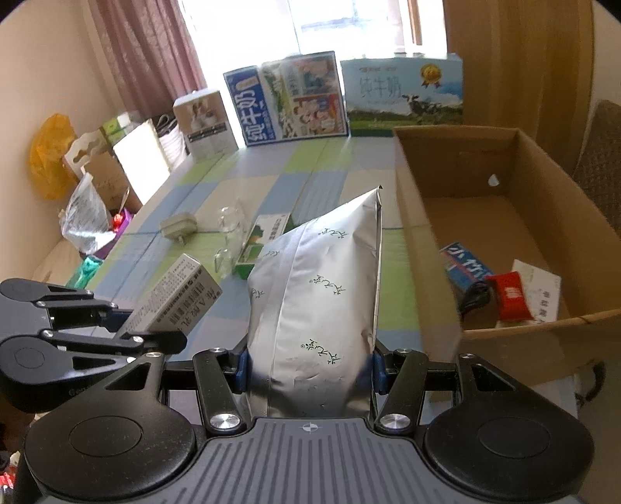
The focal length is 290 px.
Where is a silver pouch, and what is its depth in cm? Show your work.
Location: (318, 295)
Endpoints: (249, 301), (378, 304)
Apparent span = √((378 - 249)² + (304 - 301)²) = 129 px
True span ≈ 5.5 cm
Distance from the camera = focal length × true span / apparent span = 290 × 5.5 / 129 = 12.4 cm
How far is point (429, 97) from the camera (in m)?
0.51
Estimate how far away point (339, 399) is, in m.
0.10
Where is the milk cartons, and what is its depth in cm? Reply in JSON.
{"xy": [287, 101], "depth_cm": 60.6}
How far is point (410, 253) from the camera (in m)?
0.35
